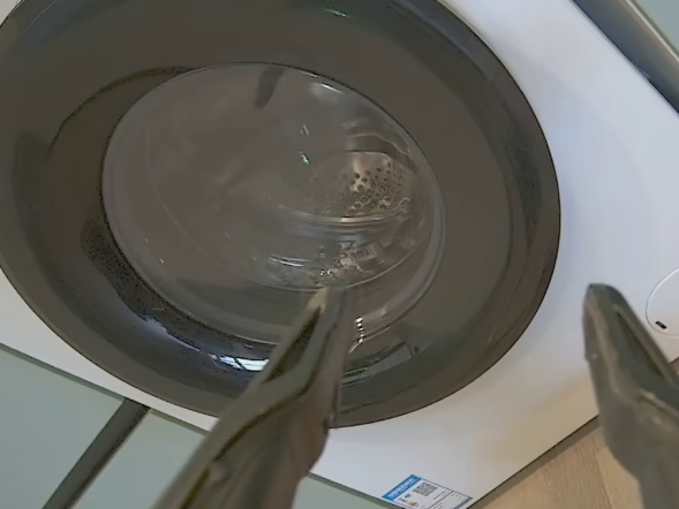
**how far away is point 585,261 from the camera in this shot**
53.5 cm.

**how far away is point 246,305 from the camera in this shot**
62.5 cm.

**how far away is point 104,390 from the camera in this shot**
70.1 cm.

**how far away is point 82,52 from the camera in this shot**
45.1 cm.

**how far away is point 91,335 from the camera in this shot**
60.5 cm.

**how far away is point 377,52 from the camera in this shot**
41.6 cm.

